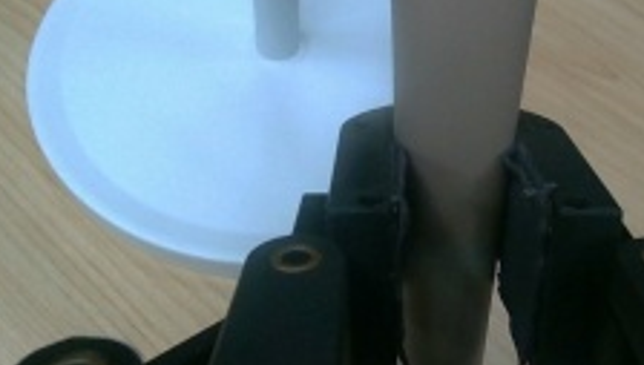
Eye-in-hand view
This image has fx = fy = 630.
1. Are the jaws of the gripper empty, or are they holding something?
Holding something
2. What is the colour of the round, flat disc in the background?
White
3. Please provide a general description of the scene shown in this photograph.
A dark gripper with two jaws holds a greyish cylindrical object in the foreground. Behind it, a round white disc with a slender upright post rests on a surface with a light wood grain.
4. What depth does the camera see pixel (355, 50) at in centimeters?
28.1
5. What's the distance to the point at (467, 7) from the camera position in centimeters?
6.8
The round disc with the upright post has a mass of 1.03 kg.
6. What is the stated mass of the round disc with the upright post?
1.03 kg
